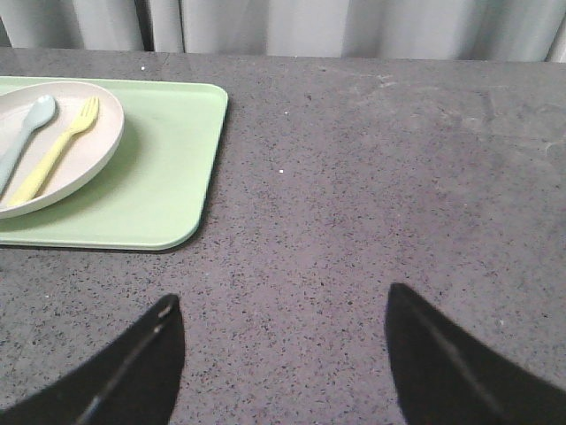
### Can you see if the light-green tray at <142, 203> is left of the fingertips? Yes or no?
Yes.

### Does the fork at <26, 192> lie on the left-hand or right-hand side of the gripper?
Left.

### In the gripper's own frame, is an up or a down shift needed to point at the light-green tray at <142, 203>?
Down.

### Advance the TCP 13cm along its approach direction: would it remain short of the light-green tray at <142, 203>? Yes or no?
Yes.

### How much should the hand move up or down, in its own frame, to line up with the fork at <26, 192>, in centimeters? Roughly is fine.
Down: 7cm.

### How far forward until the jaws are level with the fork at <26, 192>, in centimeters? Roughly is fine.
30cm.

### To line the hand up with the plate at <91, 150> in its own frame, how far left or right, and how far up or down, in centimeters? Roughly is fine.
Left: 21cm; down: 4cm.

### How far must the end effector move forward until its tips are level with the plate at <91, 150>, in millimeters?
362mm.

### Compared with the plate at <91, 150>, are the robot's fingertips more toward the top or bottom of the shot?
Bottom.

